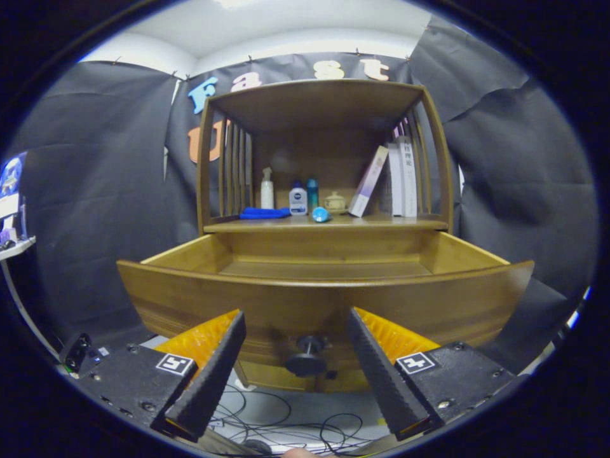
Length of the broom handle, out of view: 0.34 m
Q: What's the camera's distance to the white-and-blue bottle at column 297, row 200? Tell me briefly.
A: Close to 69.0 cm.
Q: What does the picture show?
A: A two-jawed gripper faces a wooden cabinet with an open, empty-looking drawer and a shelf holding bottles, books or boxes, and other small items.
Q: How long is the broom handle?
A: The broom handle is 0.34 m long.
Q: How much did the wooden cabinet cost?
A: Can't tell from the photo.
Q: Compare the depth of the small pot at column 335, row 202 and the point at column 267, row 226; which is closer to the camera? Tell me briefly.
A: Should be the point at column 267, row 226.
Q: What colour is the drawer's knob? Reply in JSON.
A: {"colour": "black"}
